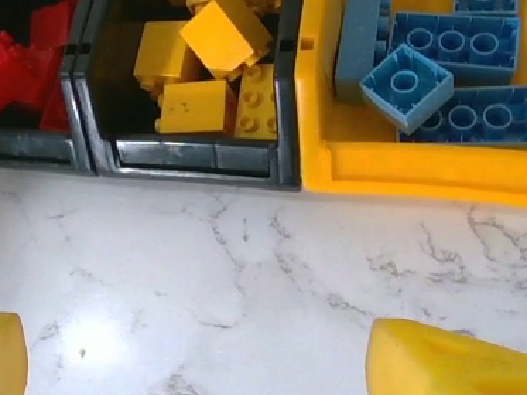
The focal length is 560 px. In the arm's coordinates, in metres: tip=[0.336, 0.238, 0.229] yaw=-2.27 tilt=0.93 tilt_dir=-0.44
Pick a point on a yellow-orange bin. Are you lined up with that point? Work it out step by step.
Yellow-orange bin: at (448, 176)
Going straight down, the gripper lands at: (337, 386)
Offset right in the picture ≈ 0.064 m
Offset up in the picture ≈ 0.088 m
Picture right, in the arm's axes = (cos(yaw), sin(yaw)) = (cos(-2.27), sin(-2.27)) = (-0.644, -0.765)
Picture up, in the arm's axes = (-sin(yaw), cos(yaw)) = (0.765, -0.644)
Move = offset right × picture right + offset up × picture up = 0.064 × (-0.644, -0.765) + 0.088 × (0.765, -0.644) = (0.026, -0.106) m
Goal = tip + move = (0.336, 0.238) + (0.026, -0.106) = (0.362, 0.132) m
Distance to move = √(0.026² + (-0.106)²) = 0.109 m
Lined up (within 0.02 m)? 0.109 ≥ 0.02, so no
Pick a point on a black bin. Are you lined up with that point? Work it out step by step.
Black bin: at (12, 152)
Going straight down, the gripper lands at: (337, 386)
Offset right in the picture ≈ -0.182 m
Offset up in the picture ≈ 0.133 m
Picture right, in the arm's axes = (cos(yaw), sin(yaw)) = (cos(-2.27), sin(-2.27)) = (-0.644, -0.765)
Picture up, in the arm's axes = (-sin(yaw), cos(yaw)) = (0.765, -0.644)
Move = offset right × picture right + offset up × picture up = -0.182 × (-0.644, -0.765) + 0.133 × (0.765, -0.644) = (0.219, 0.054) m
Goal = tip + move = (0.336, 0.238) + (0.219, 0.054) = (0.555, 0.292) m
Distance to move = √(0.219² + 0.054²) = 0.226 m
Lined up (within 0.02 m)? 0.226 ≥ 0.02, so no
